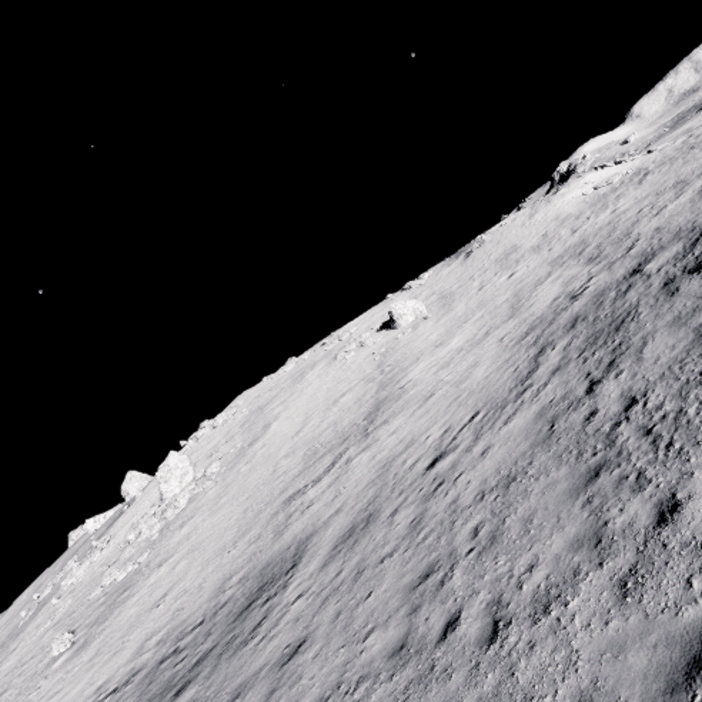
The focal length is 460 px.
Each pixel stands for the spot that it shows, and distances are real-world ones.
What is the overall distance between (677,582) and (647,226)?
2158 centimetres

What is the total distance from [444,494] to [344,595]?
3688 millimetres

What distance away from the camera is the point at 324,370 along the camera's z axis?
4257cm

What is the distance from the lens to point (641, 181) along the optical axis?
3303cm

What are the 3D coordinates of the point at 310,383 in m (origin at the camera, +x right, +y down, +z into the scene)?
(-3.62, 2.89, 41.56)

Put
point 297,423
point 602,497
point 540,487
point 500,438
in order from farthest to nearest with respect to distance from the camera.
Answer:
point 297,423, point 500,438, point 540,487, point 602,497

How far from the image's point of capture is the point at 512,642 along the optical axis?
678 centimetres

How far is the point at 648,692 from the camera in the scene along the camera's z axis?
4.88 metres

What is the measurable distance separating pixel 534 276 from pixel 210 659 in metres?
26.3

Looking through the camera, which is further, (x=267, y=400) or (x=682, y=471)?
(x=267, y=400)

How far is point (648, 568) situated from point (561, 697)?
2.05m

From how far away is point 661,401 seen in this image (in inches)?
360

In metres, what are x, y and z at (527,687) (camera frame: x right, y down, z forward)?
(2.33, 4.42, 6.00)

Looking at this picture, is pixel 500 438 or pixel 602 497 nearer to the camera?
pixel 602 497

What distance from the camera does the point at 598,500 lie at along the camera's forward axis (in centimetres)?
803

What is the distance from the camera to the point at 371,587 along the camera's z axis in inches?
444

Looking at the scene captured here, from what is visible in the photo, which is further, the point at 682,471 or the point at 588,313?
the point at 588,313

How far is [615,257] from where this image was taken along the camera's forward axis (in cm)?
2112

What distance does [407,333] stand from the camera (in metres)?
37.7

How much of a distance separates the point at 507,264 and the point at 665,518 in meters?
33.7

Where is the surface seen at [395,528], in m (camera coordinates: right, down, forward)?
(1.30, 5.07, 13.10)

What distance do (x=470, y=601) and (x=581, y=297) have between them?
1541cm

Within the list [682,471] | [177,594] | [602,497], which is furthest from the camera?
[177,594]
